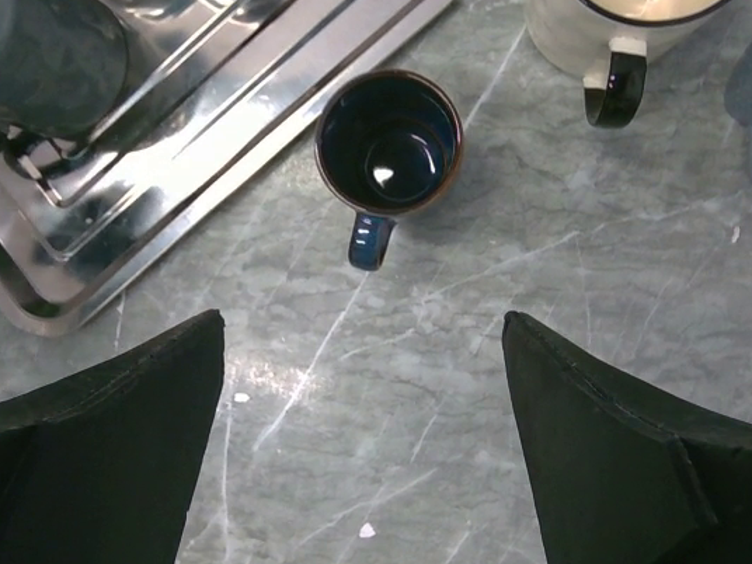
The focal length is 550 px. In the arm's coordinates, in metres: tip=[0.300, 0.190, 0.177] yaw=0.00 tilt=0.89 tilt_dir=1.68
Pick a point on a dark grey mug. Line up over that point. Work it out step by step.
Dark grey mug: pixel (24, 49)
Spot straight below the gripper: (415, 291)
Offset right in the image ≈ -0.181 m
Offset up in the image ≈ 0.119 m
Image right, in the arm's axes = (cos(yaw), sin(yaw)) = (cos(0.00), sin(0.00)) = (1.000, 0.000)
Image up, in the arm's axes = (-sin(yaw), cos(yaw)) = (0.000, 1.000)
Move = offset right · image right + offset up · image up = -0.181 · (1.000, 0.000) + 0.119 · (0.000, 1.000) = (-0.181, 0.119) m
Target = tip + move = (0.300, 0.190) + (-0.181, 0.119) = (0.119, 0.309) m
Distance to move = √((-0.181)² + 0.119²) = 0.217 m
Already lined up (within 0.02 m)? 0.217 ≥ 0.02, so no
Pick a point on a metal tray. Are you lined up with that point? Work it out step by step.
Metal tray: pixel (239, 70)
Spot straight below the gripper: (415, 291)
Offset right in the image ≈ -0.103 m
Offset up in the image ≈ 0.129 m
Image right, in the arm's axes = (cos(yaw), sin(yaw)) = (cos(0.00), sin(0.00)) = (1.000, 0.000)
Image up, in the arm's axes = (-sin(yaw), cos(yaw)) = (0.000, 1.000)
Move = offset right · image right + offset up · image up = -0.103 · (1.000, 0.000) + 0.129 · (0.000, 1.000) = (-0.103, 0.129) m
Target = tip + move = (0.300, 0.190) + (-0.103, 0.129) = (0.197, 0.319) m
Distance to move = √((-0.103)² + 0.129²) = 0.165 m
Lined up (within 0.02 m)? 0.165 ≥ 0.02, so no
